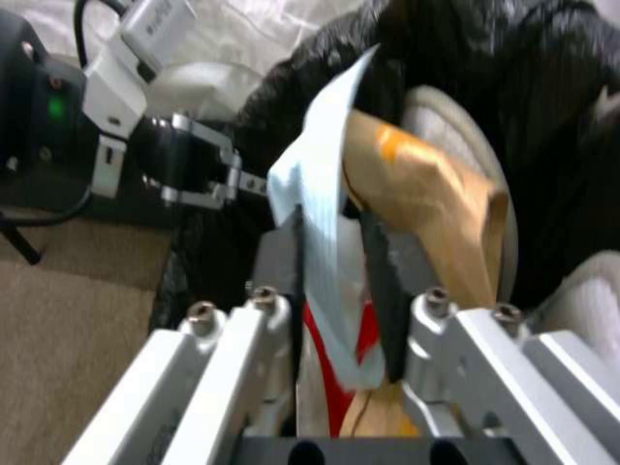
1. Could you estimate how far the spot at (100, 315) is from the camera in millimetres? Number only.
646
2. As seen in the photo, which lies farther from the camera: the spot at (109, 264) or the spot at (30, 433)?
spot at (109, 264)
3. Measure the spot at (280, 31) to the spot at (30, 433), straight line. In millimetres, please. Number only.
662
